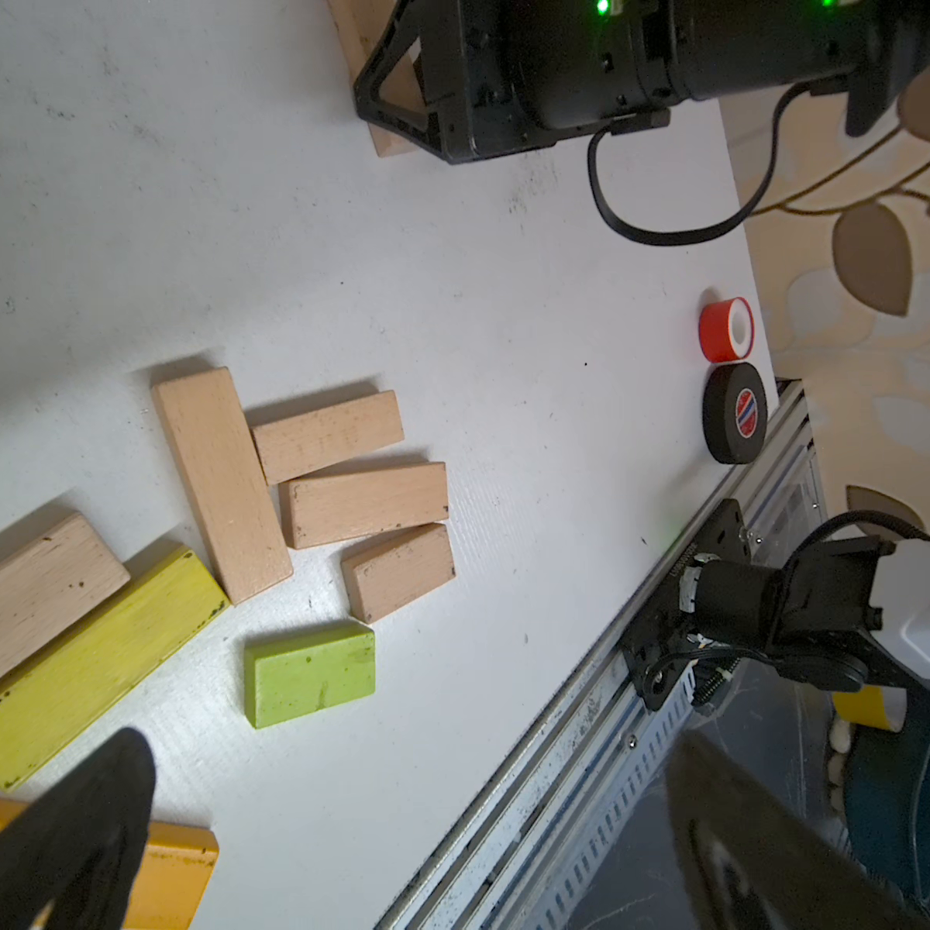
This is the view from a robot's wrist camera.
the green block @ 307,673 forward offset from fingertips along the approach axis: 4 inches.
the yellow plank @ 18,725 forward offset from fingertips along the approach axis: 2 inches.
lateral correction for the green block @ 307,673: Left by 2 inches.
L/R of the yellow plank @ 18,725 w.r.t. gripper: Left.
